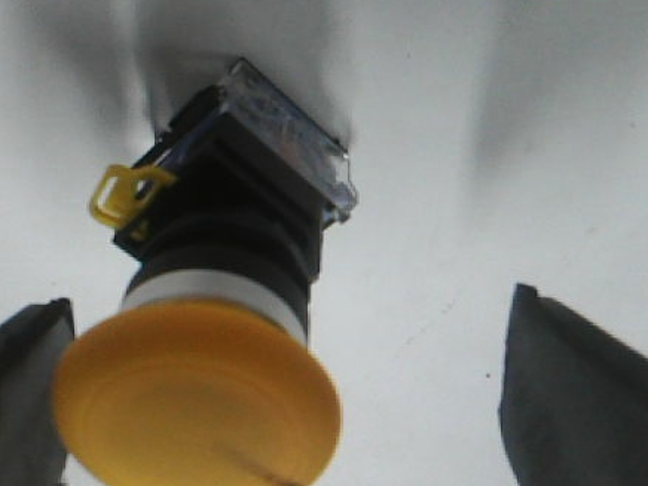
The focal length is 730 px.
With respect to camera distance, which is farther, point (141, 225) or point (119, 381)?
point (141, 225)

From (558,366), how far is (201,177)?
0.060 metres

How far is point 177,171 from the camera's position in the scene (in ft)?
0.383

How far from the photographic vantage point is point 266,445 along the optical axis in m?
0.091

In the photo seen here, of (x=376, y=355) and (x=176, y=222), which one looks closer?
(x=176, y=222)

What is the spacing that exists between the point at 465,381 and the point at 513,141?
7.0 centimetres

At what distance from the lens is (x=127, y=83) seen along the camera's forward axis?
0.146 m

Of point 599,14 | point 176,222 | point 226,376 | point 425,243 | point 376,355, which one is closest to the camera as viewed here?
point 226,376

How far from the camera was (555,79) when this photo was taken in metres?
0.143

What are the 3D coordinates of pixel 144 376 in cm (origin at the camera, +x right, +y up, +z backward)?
(-2.0, -1.5, -8.3)

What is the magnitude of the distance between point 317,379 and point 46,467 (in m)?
0.047

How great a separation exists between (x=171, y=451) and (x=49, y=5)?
92 millimetres

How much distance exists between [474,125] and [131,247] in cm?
7.4

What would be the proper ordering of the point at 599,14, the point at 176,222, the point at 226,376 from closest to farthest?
the point at 226,376, the point at 176,222, the point at 599,14

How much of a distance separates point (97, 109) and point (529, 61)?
0.088 metres

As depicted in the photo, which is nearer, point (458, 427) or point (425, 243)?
point (425, 243)

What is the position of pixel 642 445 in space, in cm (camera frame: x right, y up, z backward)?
(3.6, -2.2, -8.6)

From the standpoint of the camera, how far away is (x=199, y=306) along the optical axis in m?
0.084

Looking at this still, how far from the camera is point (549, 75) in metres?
0.142

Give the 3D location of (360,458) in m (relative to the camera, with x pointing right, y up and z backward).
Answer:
(0.010, -0.060, -0.213)

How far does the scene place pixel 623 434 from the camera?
9.0 cm

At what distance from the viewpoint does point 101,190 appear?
0.397 ft

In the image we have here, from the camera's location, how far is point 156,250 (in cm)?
10.6
